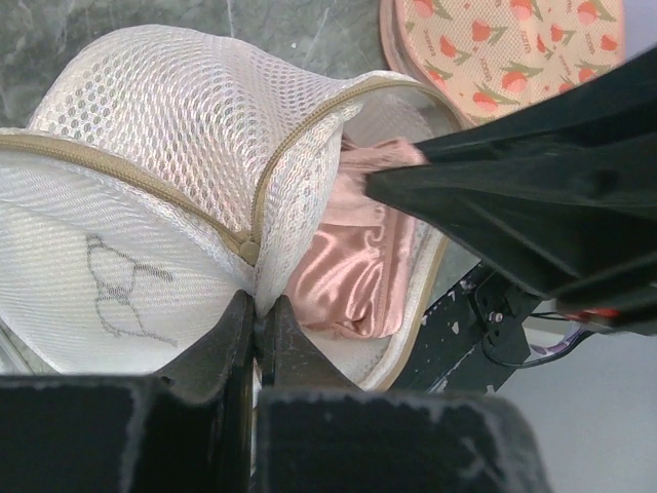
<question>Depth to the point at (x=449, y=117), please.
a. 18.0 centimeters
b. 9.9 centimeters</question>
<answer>a. 18.0 centimeters</answer>
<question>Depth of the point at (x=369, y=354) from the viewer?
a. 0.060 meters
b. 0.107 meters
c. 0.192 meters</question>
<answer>c. 0.192 meters</answer>
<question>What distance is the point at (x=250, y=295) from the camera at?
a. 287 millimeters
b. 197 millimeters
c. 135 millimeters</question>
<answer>c. 135 millimeters</answer>
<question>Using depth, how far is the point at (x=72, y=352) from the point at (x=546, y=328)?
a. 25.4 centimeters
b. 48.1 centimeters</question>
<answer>b. 48.1 centimeters</answer>
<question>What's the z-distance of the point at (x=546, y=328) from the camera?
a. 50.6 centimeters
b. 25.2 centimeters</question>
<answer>a. 50.6 centimeters</answer>
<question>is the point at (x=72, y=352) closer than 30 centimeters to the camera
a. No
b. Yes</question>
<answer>b. Yes</answer>
